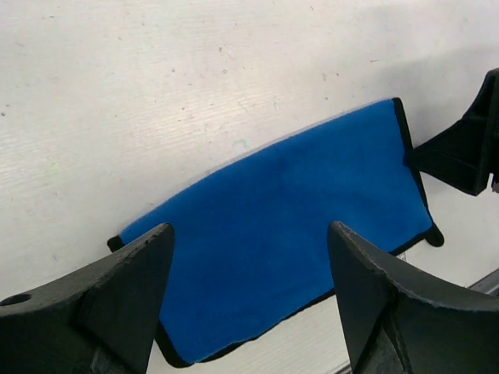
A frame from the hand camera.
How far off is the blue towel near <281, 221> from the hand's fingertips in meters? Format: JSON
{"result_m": 0.137}
